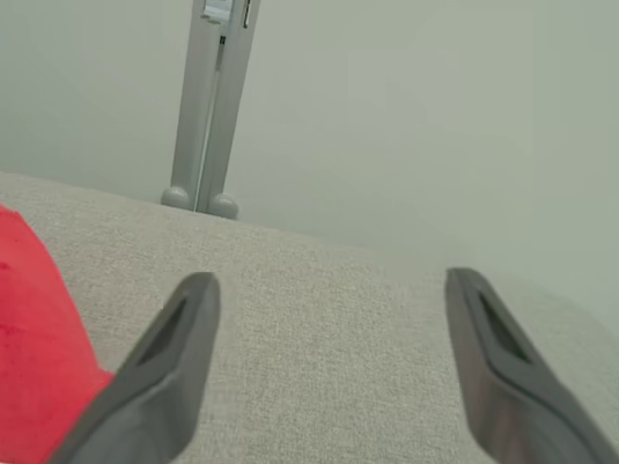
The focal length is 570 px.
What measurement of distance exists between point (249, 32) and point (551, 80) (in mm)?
406

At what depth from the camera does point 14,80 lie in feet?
2.406

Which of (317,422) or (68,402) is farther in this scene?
(317,422)

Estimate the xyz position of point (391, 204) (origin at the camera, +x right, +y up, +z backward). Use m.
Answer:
(0.122, 0.040, -0.843)

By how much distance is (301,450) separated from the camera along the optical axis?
0.277 metres

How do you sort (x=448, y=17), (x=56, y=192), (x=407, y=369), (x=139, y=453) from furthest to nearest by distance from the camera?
(x=448, y=17)
(x=56, y=192)
(x=407, y=369)
(x=139, y=453)

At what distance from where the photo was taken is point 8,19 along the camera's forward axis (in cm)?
69.8

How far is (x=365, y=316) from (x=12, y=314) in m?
0.232

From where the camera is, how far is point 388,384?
34.0cm

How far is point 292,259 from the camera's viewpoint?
0.449 m

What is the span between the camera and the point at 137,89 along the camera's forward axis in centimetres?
74.5

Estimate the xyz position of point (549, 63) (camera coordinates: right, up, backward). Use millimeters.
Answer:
(318, 224, -754)

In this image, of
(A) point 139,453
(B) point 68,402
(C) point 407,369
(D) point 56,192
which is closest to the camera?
(A) point 139,453

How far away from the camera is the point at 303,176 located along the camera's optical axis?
818 millimetres

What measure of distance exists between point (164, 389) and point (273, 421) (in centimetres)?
22.0

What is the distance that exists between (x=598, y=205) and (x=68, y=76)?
30.48 inches

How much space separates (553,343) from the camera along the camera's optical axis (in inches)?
17.70

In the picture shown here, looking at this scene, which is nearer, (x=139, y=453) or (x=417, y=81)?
(x=139, y=453)

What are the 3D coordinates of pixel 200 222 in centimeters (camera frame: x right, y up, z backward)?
(-9.0, 0.7, -47.2)

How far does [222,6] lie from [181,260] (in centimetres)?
42.7

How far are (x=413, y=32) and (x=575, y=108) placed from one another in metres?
0.254

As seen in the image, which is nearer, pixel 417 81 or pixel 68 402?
pixel 68 402

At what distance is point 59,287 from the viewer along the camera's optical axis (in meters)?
0.269
